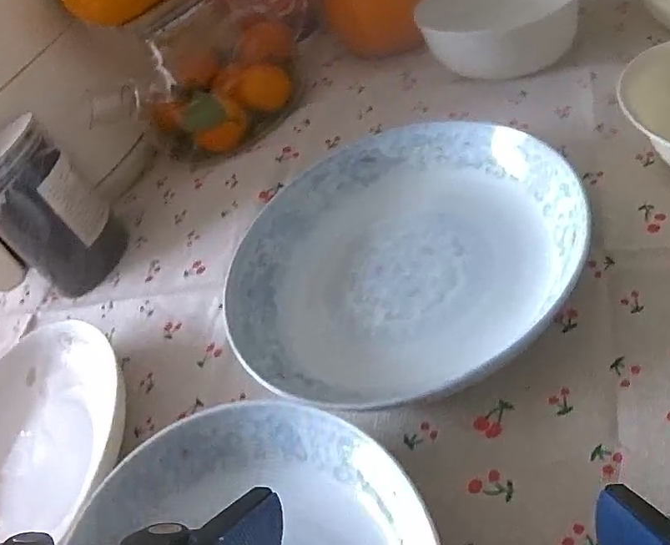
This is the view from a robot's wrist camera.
- what's the real distance point (33, 12) to point (335, 244)
No need to be exact.
- 11 inches.
- Could you estimate how far point (611, 185) is from the camera? No need to be exact.
- 11 inches.
- Measure how far point (611, 185) and point (479, 405) are from each other. No need to be exact.
- 5 inches.
- What's the as-the-crow-flies distance from point (13, 138) to point (663, 335)? No need to be exact.
- 15 inches.
- Can you tell how far point (335, 244) is from the camera? No need to be exact.
- 13 inches.
- Point (663, 335) is how far from the camera? No need to be exact.
- 9 inches.
